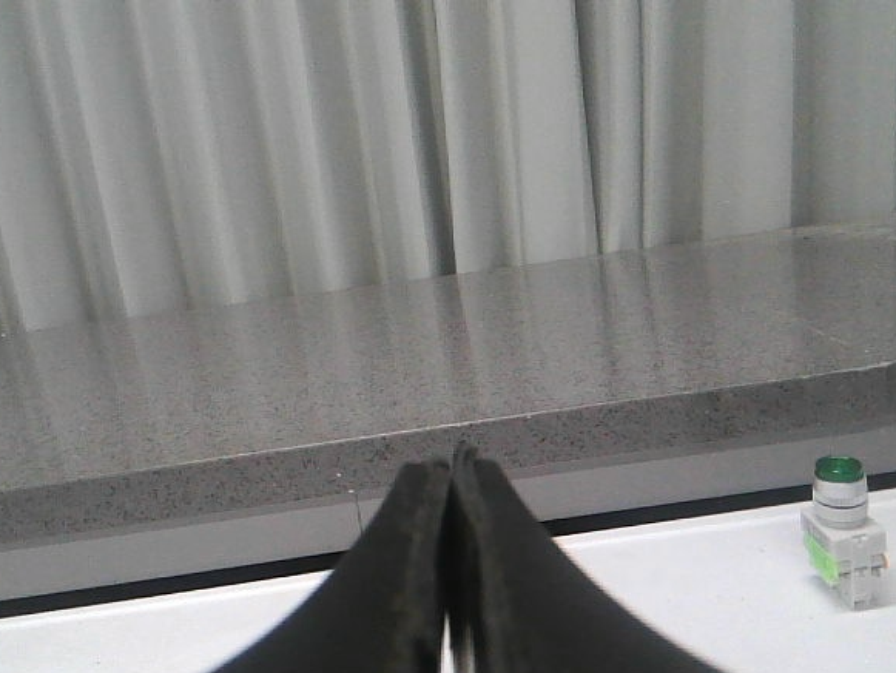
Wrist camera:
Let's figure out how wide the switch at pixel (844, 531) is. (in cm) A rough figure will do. 4 centimeters
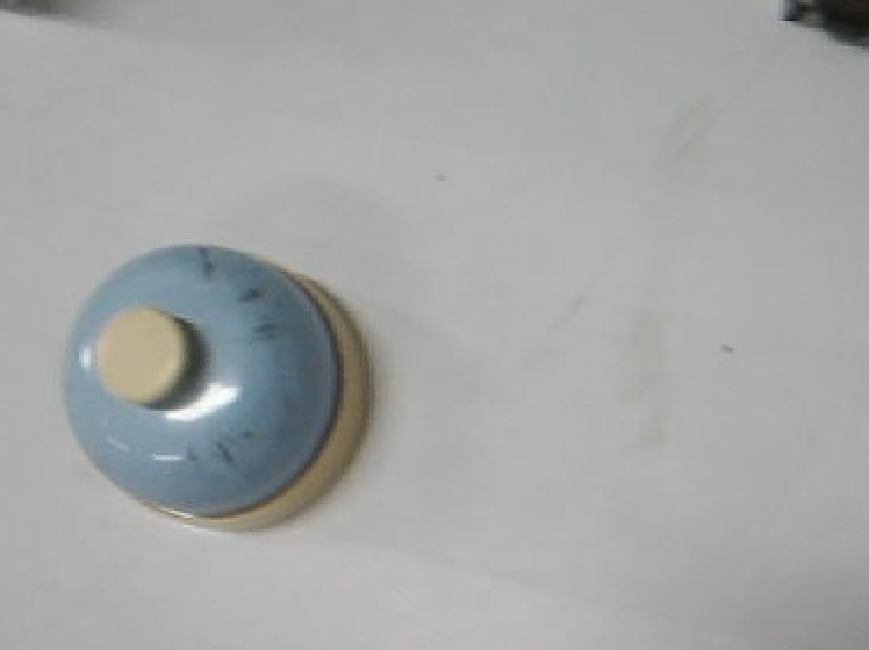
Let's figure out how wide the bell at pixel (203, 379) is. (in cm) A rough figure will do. 7 centimeters
